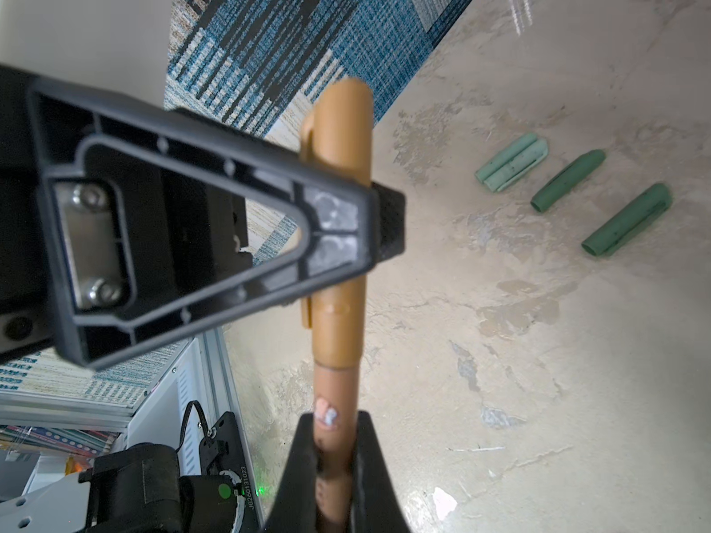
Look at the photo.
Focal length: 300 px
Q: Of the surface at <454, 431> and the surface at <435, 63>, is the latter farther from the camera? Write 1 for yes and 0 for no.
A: 1
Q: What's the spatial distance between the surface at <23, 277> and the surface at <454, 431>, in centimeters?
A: Roughly 26.4cm
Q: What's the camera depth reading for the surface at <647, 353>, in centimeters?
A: Roughly 20.0cm
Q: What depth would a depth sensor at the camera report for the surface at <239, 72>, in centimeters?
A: Roughly 39.9cm
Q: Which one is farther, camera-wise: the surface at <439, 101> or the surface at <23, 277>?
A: The surface at <439, 101>
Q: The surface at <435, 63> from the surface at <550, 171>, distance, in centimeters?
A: Roughly 25.4cm
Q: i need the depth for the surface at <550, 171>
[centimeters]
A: Roughly 27.9cm
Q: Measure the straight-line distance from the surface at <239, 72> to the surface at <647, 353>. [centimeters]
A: Roughly 49.5cm
